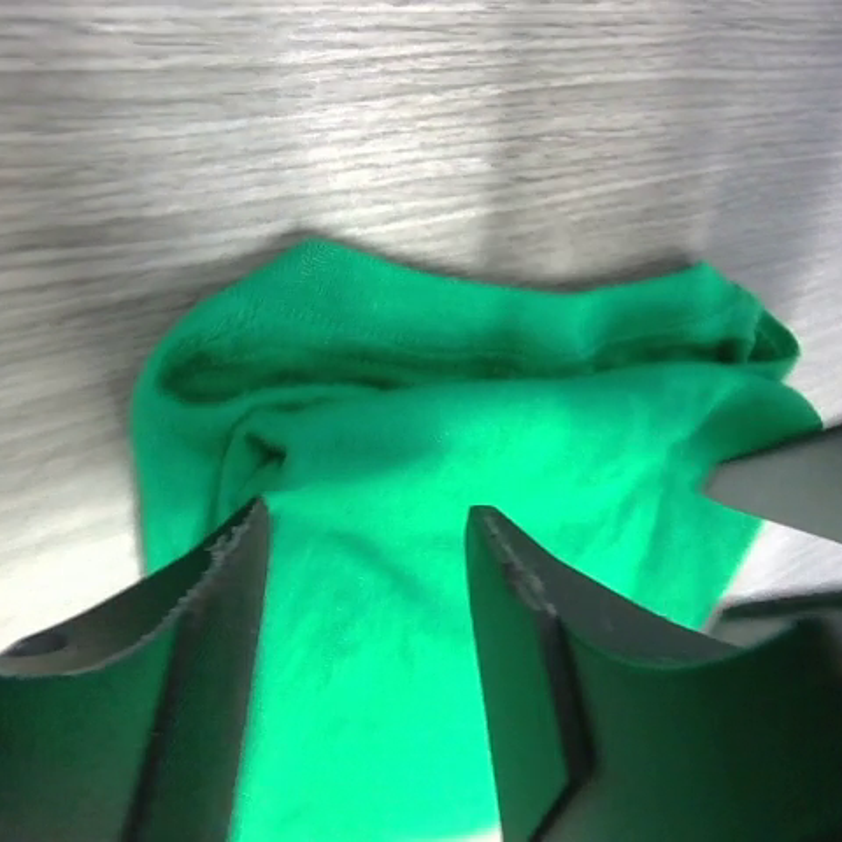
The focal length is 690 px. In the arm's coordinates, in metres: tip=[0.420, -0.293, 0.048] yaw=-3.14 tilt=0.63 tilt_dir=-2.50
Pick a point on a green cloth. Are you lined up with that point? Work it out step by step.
Green cloth: pixel (360, 390)
Spot straight below the gripper: (345, 481)
Gap right in the image ≈ 0.009 m
Gap up in the image ≈ 0.017 m
Image right, in the arm's axes = (cos(yaw), sin(yaw)) = (cos(-3.14), sin(-3.14)) = (-1.000, -0.002)
Image up, in the arm's axes = (-sin(yaw), cos(yaw)) = (0.002, -1.000)
Move = gap right · image right + gap up · image up = 0.009 · (-1.000, -0.002) + 0.017 · (0.002, -1.000) = (-0.009, -0.017) m
New position = tip + move = (0.420, -0.293) + (-0.009, -0.017) = (0.411, -0.310) m
Length of the move = √((-0.009)² + (-0.017)²) = 0.019 m
Lined up (within 0.02 m)? 0.019 < 0.02, so yes
